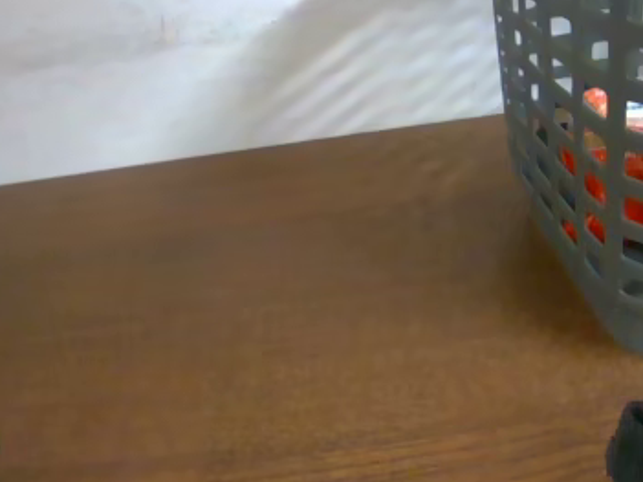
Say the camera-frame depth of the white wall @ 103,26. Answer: 565 mm
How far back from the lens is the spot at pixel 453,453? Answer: 288 mm
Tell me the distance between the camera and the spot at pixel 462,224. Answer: 453 mm
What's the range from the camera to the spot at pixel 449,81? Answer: 600 mm
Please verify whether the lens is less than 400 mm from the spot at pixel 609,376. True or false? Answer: True
